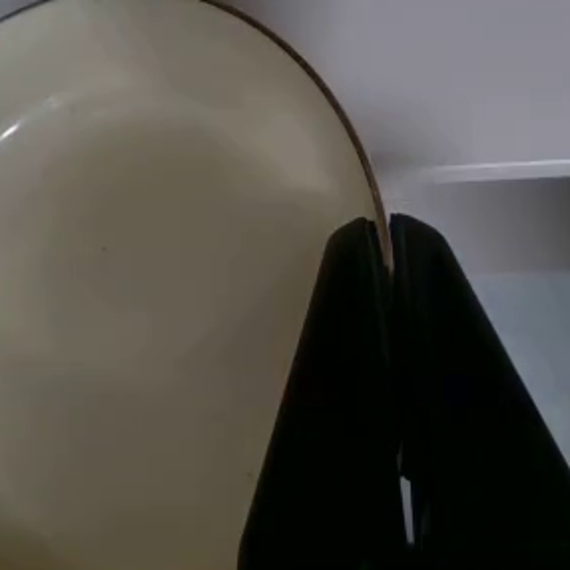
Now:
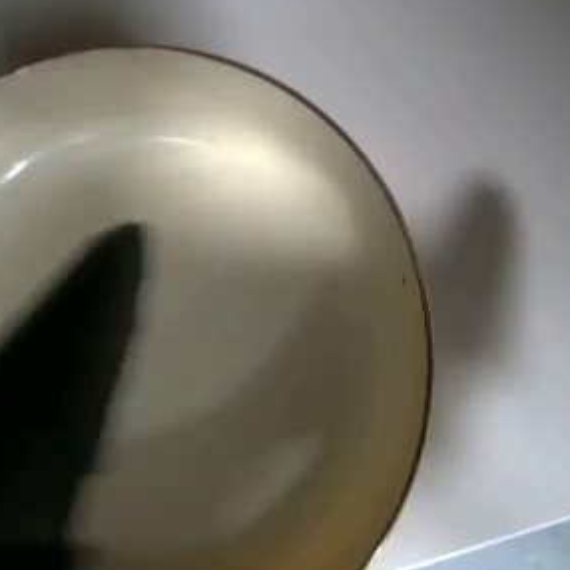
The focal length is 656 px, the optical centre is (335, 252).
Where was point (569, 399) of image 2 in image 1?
out of view
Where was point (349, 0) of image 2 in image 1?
out of view
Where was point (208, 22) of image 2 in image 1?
out of view
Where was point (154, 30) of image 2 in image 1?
out of view
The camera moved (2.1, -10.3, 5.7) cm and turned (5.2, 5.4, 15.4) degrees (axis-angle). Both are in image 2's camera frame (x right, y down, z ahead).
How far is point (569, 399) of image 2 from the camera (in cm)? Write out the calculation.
Same point in image 1: out of view, so can't triangulate
Estimated depth ~ 18.2 cm
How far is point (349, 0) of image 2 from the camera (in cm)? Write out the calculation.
Same point in image 1: out of view, so can't triangulate
Estimated depth ~ 20.3 cm
